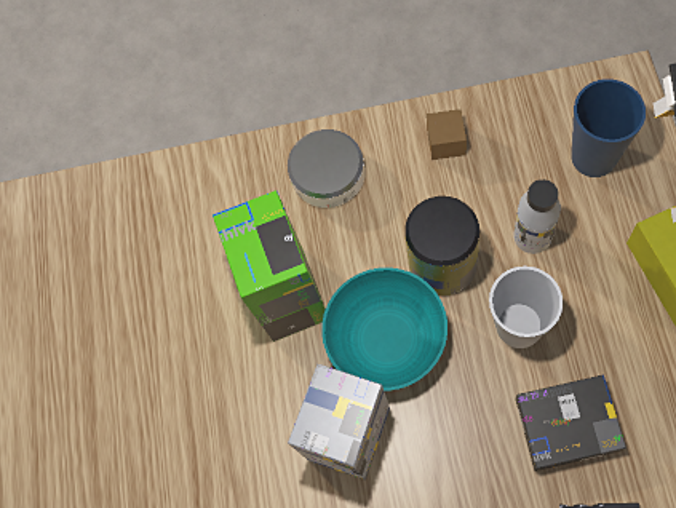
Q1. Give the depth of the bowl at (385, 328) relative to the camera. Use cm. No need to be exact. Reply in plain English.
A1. About 98 cm.

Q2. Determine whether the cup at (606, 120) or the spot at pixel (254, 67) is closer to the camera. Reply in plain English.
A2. The cup at (606, 120), it seems.

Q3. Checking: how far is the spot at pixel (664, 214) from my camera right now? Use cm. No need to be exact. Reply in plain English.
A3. I'd say 92 cm.

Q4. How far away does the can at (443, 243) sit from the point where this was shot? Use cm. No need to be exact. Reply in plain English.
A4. Maybe 89 cm.

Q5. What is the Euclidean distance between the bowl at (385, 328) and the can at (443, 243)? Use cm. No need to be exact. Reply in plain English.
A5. I'd say 14 cm.

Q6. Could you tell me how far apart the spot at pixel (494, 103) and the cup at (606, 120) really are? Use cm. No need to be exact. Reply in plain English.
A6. Just about 14 cm.

